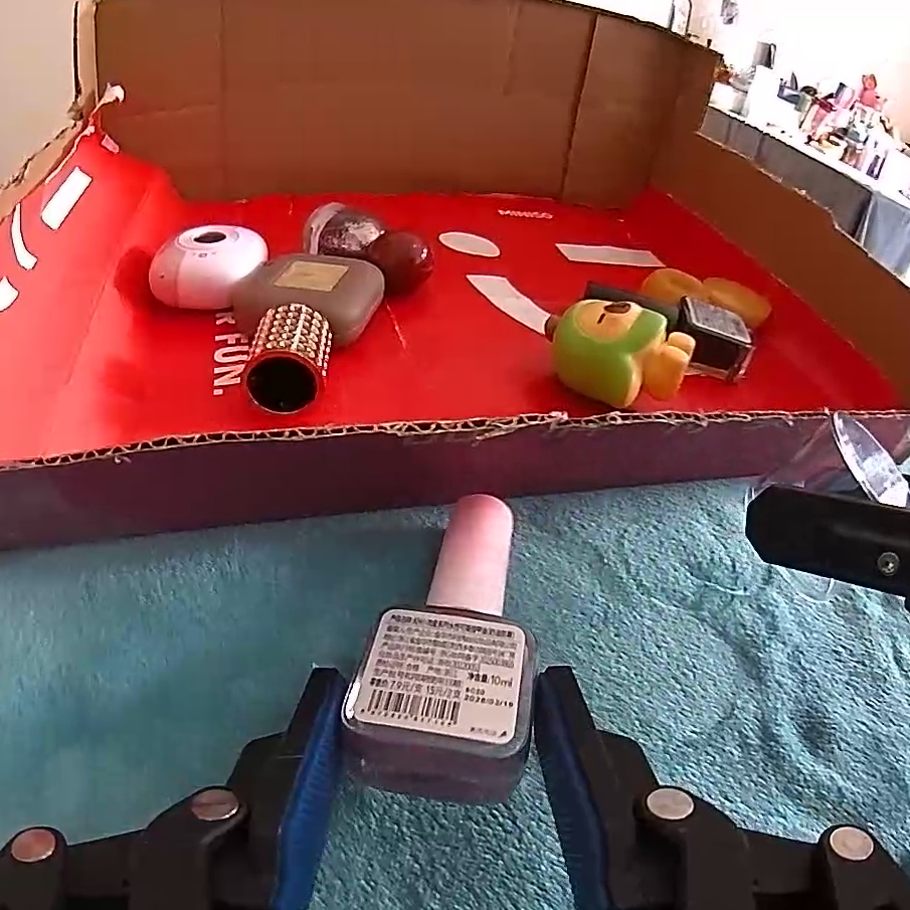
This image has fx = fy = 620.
If you pan a magnifier upward starting at the photo's bottom edge, which of the pink nail polish bottle at (440, 700) or the toy at (613, 350) does it pass over first? -> the pink nail polish bottle
A vertical line starts at the photo's centre and slides sideways. To reach a side edge without ever crossing the toy at (613, 350), which way should it slide, left or right? -> left
In a right-to-left scan of the image, is the cardboard tray at (273, 92) met after or before the midpoint? -> after
Were the pink nail polish bottle at (440, 700) and the toy at (613, 350) swapped, would the camera then see the pink nail polish bottle at (440, 700) to the right or left of the toy at (613, 350)? -> right
Would the test x < width / 2 evaluate to true for the studded gold cylinder at (284, 377)? -> yes
